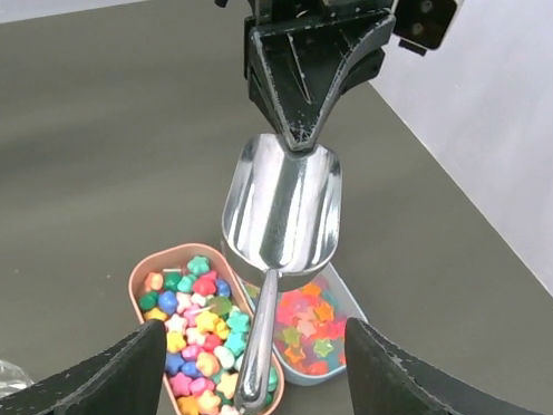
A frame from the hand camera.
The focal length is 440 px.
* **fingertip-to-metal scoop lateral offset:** 12 millimeters to the right.
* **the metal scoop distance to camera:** 229 millimeters.
